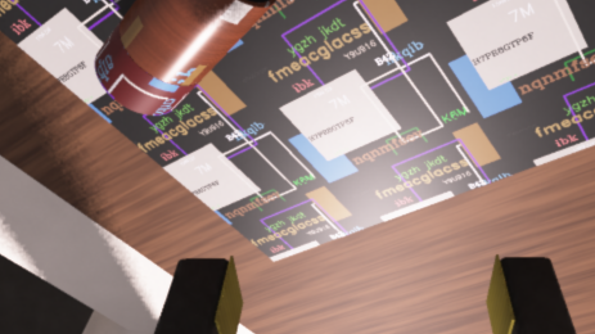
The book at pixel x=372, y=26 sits 0.159 meters from the camera.
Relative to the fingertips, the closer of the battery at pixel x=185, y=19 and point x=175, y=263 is the battery at pixel x=185, y=19.
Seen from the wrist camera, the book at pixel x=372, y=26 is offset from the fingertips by 0.002 meters right.
